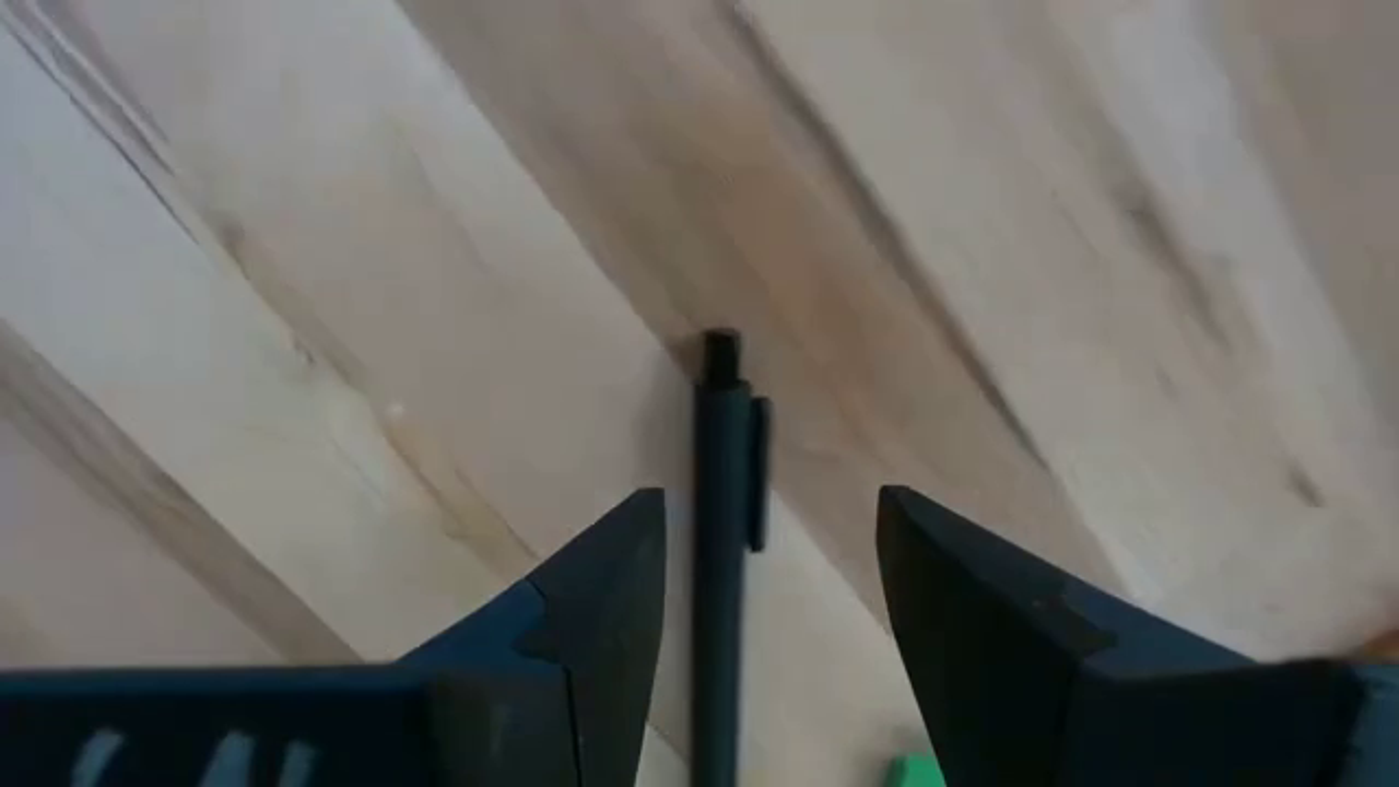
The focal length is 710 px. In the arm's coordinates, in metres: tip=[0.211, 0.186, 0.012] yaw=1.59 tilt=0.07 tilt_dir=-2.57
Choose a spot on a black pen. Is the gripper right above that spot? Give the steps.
Black pen: pixel (722, 556)
Where the gripper would land: (773, 463)
Gap right in the image: about -0.008 m
Gap up in the image: about -0.018 m
Image right, in the arm's axes = (cos(yaw), sin(yaw)) = (cos(1.59), sin(1.59)) = (-0.019, 1.000)
Image up, in the arm's axes = (-sin(yaw), cos(yaw)) = (-1.000, -0.019)
Move = gap right * image right + gap up * image up = -0.008 * (-0.019, 1.000) + (-0.018) * (-1.000, -0.019) = (0.018, -0.008) m
Goal = tip + move = (0.211, 0.186) + (0.018, -0.008) = (0.229, 0.178) m
Distance to move = sqrt(0.018^2 + (-0.008)^2) = 0.01970 m
Lined up (within 0.02 m)? 0.01970 < 0.02, so yes
